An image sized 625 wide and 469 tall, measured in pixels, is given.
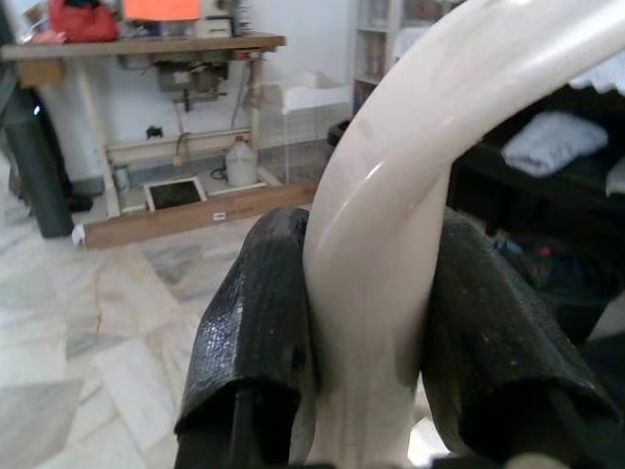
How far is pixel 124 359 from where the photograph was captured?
3.726 ft

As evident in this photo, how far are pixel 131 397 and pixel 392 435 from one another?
1.11 metres

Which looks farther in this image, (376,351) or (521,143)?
(521,143)

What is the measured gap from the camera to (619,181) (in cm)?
95.4

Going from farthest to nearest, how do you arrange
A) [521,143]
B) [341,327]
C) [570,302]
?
[521,143]
[570,302]
[341,327]

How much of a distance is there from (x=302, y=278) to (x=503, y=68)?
0.190 feet

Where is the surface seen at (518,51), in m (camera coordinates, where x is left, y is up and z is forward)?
(-0.040, 0.035, 0.082)

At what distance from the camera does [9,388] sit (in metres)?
1.06

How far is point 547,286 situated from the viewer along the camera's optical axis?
97.5cm

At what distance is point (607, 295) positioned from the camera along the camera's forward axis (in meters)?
0.94

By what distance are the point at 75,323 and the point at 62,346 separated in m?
0.10

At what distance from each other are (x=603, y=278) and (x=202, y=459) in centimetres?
115.0

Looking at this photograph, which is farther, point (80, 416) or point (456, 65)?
point (80, 416)

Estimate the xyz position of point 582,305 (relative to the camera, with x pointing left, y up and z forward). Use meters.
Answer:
(-0.568, -0.149, 0.898)

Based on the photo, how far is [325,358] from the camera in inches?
2.88

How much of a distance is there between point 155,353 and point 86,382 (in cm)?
17.8

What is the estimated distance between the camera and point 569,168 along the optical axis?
108.5cm

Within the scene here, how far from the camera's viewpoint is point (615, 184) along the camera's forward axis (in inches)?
37.59

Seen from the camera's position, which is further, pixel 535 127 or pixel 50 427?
pixel 535 127

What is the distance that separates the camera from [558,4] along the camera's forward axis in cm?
7.6

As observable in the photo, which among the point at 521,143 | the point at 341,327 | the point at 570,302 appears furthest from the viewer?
the point at 521,143

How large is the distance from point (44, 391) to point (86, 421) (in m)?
0.17

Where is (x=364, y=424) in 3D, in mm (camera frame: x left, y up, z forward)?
(-10, -35, 78)
